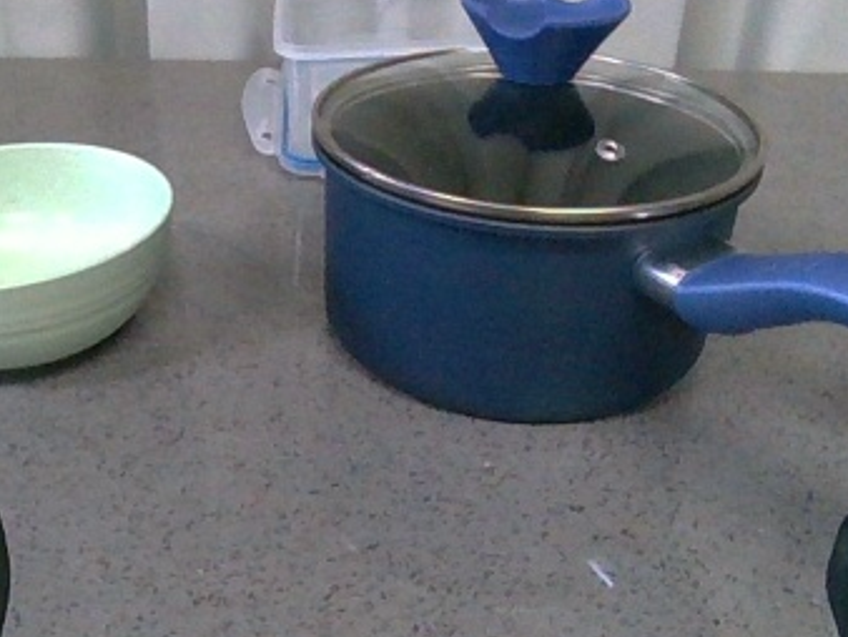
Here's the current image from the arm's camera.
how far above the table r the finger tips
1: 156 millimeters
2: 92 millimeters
1: 156 millimeters
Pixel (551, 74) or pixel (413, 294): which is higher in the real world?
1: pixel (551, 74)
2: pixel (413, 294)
1: pixel (551, 74)
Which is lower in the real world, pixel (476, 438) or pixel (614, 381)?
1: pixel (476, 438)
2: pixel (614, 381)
1: pixel (476, 438)
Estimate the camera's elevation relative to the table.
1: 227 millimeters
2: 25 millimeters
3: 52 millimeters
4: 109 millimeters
1: 227 millimeters
